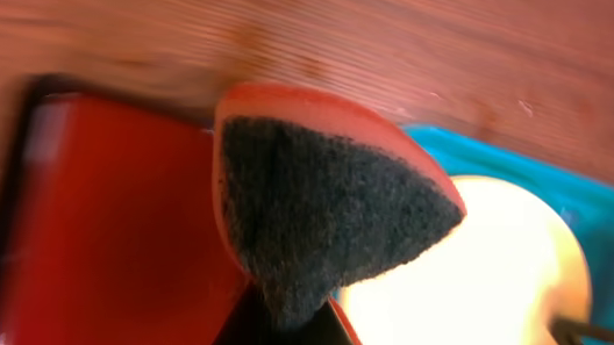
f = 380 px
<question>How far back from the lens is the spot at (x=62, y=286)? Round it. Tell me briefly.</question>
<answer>Roughly 26 centimetres.</answer>
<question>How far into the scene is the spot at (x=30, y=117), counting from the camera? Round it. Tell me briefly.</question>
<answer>That's 25 centimetres.</answer>
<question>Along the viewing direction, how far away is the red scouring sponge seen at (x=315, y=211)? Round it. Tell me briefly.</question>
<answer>7 centimetres.</answer>
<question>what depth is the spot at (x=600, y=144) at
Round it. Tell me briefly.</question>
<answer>I'd estimate 30 centimetres.</answer>
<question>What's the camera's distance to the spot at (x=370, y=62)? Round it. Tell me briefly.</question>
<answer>Depth: 27 centimetres.</answer>
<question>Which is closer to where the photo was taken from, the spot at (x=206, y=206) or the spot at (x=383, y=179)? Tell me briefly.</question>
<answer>The spot at (x=383, y=179) is nearer.</answer>
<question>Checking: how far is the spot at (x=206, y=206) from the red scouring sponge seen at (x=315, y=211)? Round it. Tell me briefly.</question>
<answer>Looks like 21 centimetres.</answer>
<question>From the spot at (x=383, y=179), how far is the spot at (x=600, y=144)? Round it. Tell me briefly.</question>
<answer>Approximately 31 centimetres.</answer>
